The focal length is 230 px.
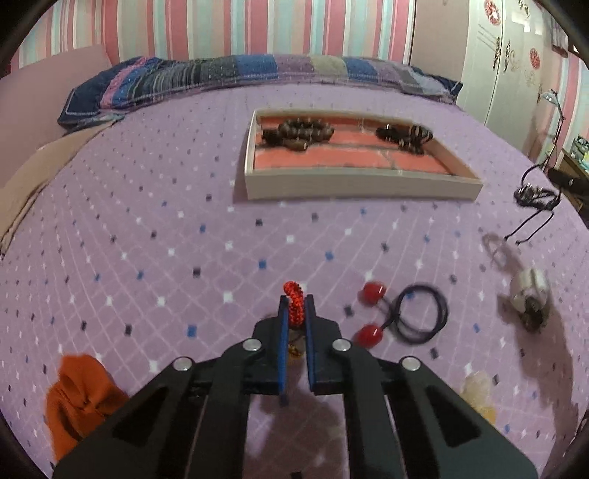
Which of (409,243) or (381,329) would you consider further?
(409,243)

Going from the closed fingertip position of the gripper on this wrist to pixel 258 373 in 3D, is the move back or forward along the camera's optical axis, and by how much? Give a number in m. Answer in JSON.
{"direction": "back", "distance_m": 0.067}

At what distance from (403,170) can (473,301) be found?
0.218 meters

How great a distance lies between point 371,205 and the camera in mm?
237

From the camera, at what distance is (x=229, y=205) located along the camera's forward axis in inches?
9.07

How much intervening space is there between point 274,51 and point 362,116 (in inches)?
51.55

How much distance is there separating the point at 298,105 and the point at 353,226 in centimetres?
45.2

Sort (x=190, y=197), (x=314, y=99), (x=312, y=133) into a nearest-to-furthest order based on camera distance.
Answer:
(x=190, y=197) < (x=312, y=133) < (x=314, y=99)

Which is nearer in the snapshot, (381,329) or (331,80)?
(381,329)

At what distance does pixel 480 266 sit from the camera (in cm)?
17.8

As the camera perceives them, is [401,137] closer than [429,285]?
No

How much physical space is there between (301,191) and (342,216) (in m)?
0.050

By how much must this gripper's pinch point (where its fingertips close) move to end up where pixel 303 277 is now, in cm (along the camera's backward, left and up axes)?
(-4.0, -0.7, 0.8)

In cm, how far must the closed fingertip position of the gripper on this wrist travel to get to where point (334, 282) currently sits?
4.9

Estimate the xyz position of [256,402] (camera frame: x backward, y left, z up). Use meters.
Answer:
(-0.106, 0.022, -0.093)

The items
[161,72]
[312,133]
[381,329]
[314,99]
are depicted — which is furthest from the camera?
[161,72]

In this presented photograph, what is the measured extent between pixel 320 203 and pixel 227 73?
88.0cm

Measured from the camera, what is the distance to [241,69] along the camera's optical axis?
0.733 metres

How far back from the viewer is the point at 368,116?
0.394m

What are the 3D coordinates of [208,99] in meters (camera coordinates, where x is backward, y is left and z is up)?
(-0.621, 0.292, 0.482)

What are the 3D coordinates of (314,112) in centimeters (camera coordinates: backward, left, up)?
(-38.3, -3.8, 24.7)

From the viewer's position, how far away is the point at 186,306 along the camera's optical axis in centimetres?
14.7

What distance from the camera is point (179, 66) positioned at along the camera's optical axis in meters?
0.740

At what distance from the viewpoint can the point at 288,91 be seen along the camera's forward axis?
2.174ft

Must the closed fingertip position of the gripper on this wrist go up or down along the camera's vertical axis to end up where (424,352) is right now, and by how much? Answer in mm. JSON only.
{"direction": "down", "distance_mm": 43}

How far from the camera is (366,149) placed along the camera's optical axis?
33.4 centimetres

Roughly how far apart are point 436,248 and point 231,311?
196mm
